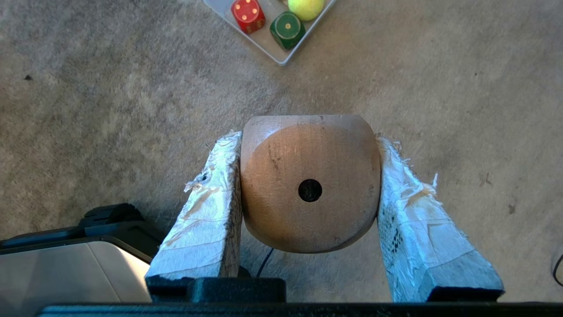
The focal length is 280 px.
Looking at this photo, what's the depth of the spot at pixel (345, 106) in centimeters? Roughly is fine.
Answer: 55 cm
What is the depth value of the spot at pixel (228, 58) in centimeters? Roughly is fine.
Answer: 55 cm
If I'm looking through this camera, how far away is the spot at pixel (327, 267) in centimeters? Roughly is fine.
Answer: 58 cm
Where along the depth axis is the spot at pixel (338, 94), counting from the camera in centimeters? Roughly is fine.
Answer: 55 cm
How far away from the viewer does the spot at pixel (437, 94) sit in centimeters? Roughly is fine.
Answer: 55 cm
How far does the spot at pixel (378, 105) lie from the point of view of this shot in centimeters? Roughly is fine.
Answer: 55 cm
